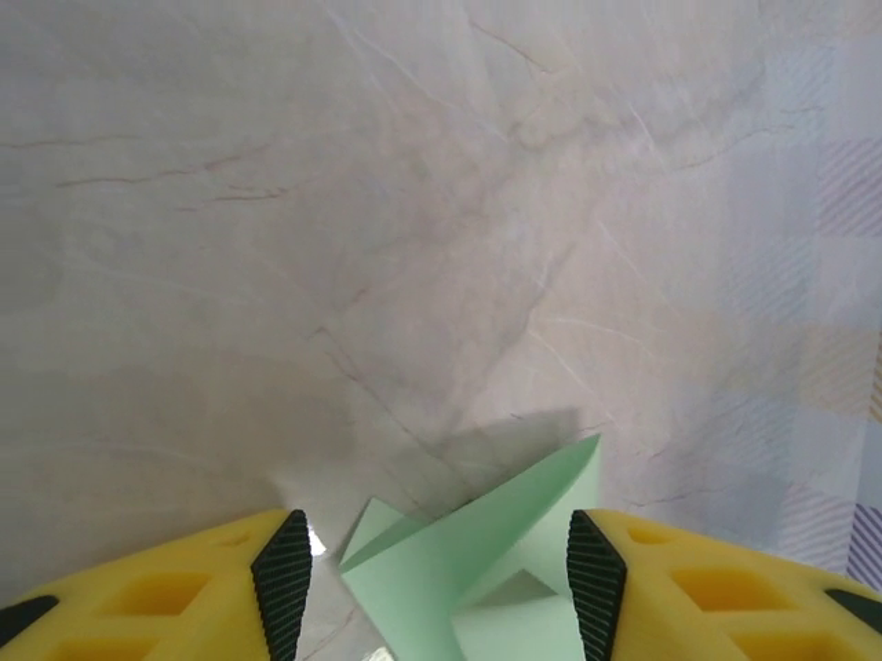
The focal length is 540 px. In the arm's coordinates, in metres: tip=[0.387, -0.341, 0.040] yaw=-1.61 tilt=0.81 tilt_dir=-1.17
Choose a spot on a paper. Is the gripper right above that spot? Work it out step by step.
Paper: pixel (469, 551)
Where the gripper would land: (370, 501)
Error right in the picture ≈ 0.021 m
Error up in the picture ≈ -0.016 m
Picture right, in the arm's axes = (cos(yaw), sin(yaw)) = (cos(-1.61), sin(-1.61)) = (-0.039, -0.999)
Picture up, in the arm's axes = (-sin(yaw), cos(yaw)) = (0.999, -0.039)
Move = error right * picture right + error up * picture up = 0.021 * (-0.039, -0.999) + (-0.016) * (0.999, -0.039) = (-0.017, -0.020) m
New position = tip + move = (0.387, -0.341) + (-0.017, -0.020) = (0.370, -0.361) m
Length of the move = sqrt((-0.017)^2 + (-0.020)^2) = 0.026 m
Lined up (within 0.02 m)? 0.026 >= 0.02, so no
